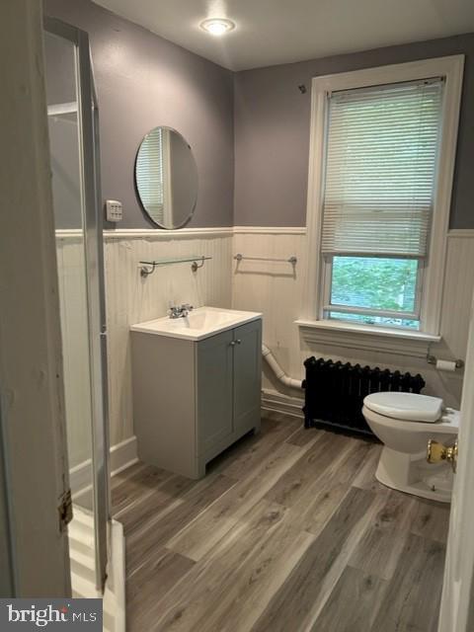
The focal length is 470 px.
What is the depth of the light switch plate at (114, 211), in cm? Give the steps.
Edge pixels: (113, 200), (113, 222)
Actual size ≈ 12.1 cm
Apparent size = 222 − 200 = 22 px
Depth = focal length × actual size ÷ apparent size = 470 × 12.1 ÷ 22 = 258.5 cm
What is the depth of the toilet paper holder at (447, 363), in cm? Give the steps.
Edge pixels: (426, 359), (463, 366)
Actual size ≈ 23.9 cm
Apparent size = √((463 − 426)² + (366 − 359)²) = 38 px
Depth = focal length × actual size ÷ apparent size = 470 × 23.9 ÷ 38 = 295.6 cm
